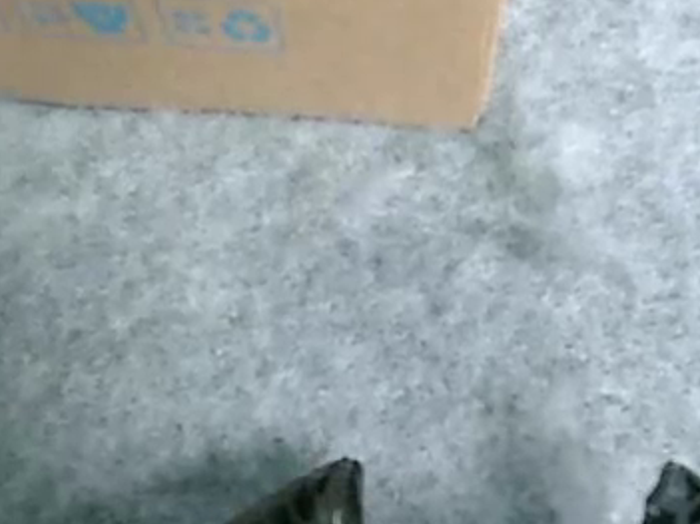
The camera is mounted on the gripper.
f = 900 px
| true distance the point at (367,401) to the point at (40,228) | 2.5 in. |
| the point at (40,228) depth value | 6.3 in. |
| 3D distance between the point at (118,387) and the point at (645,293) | 3.5 in. |
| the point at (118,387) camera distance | 5.8 in. |
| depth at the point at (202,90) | 6.4 in. |
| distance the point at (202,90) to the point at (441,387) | 2.6 in. |
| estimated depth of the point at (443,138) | 6.4 in. |
